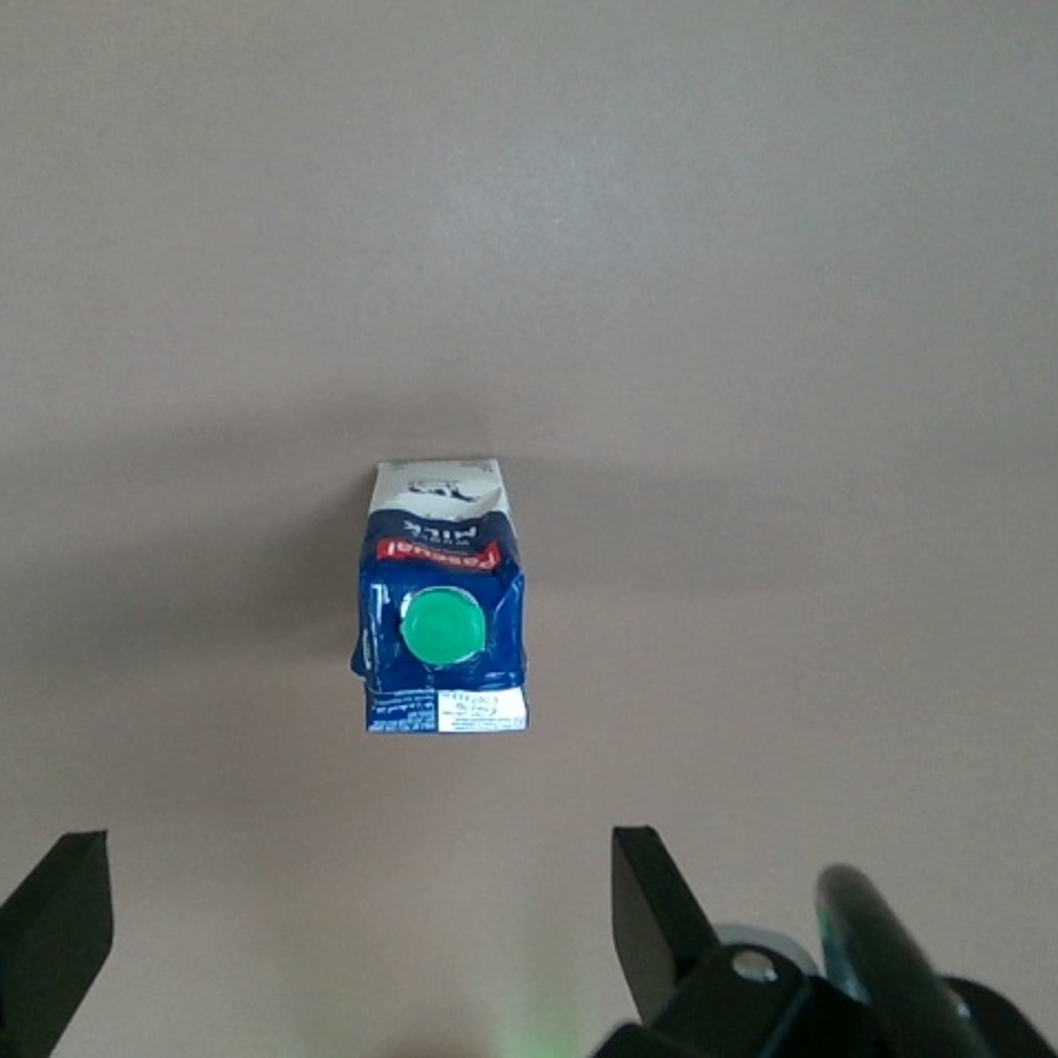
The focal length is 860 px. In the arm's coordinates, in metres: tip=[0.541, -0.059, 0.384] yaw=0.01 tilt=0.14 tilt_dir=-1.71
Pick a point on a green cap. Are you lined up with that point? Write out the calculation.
Green cap: at (444, 618)
Going straight down, the gripper lands at: (397, 546)
Offset right in the picture ≈ 0.019 m
Offset up in the picture ≈ -0.020 m
Picture right, in the arm's axes = (cos(yaw), sin(yaw)) = (cos(0.01), sin(0.01)) = (1.000, 0.010)
Picture up, in the arm's axes = (-sin(yaw), cos(yaw)) = (-0.010, 1.000)
Move = offset right * picture right + offset up * picture up = 0.019 * (1.000, 0.010) + (-0.020) * (-0.010, 1.000) = (0.019, -0.020) m
New position = tip + move = (0.541, -0.059) + (0.019, -0.020) = (0.560, -0.079) m
Distance to move = sqrt(0.019^2 + (-0.020)^2) = 0.028 m
Lined up (within 0.02 m)? 0.028 >= 0.02, so no
